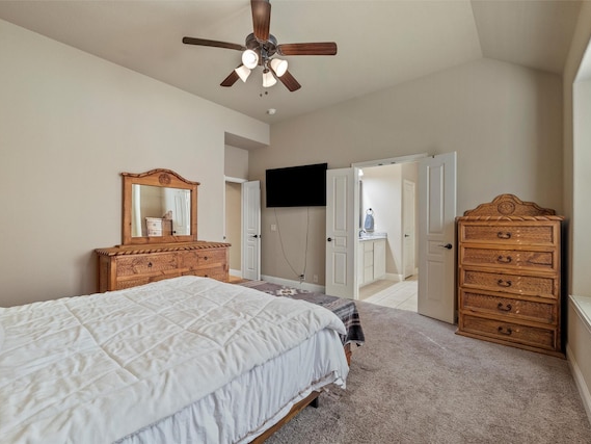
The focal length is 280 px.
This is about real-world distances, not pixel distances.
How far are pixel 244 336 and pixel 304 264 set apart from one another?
3695 mm

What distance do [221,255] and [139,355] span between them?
2674 mm

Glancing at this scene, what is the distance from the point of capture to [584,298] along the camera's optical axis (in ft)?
7.46

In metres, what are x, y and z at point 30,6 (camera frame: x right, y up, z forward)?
(-2.28, 1.85, 2.27)

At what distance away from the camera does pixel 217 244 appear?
3620 millimetres

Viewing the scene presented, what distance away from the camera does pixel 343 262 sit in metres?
4.33

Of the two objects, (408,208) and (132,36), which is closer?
(132,36)

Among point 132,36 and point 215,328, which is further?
point 132,36

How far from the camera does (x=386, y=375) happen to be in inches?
86.5

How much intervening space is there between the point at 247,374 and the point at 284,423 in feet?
2.37

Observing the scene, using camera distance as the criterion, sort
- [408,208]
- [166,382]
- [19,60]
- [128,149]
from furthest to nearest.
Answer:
[408,208], [128,149], [19,60], [166,382]

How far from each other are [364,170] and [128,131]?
4.56 metres

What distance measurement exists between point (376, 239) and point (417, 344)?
2.85m

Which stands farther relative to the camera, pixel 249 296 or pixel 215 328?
pixel 249 296

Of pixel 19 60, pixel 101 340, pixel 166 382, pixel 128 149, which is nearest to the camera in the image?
pixel 166 382

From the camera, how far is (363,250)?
16.5 feet

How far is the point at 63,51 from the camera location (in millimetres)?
2752

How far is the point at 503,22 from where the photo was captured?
2.56 metres

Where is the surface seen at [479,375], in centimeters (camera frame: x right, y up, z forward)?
(142, -120, 223)

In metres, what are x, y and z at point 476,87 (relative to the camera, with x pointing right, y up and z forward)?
(2.09, 1.55, 3.34)

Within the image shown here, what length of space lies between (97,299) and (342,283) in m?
3.34

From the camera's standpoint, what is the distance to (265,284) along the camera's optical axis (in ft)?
8.85

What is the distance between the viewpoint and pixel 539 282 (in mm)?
2673
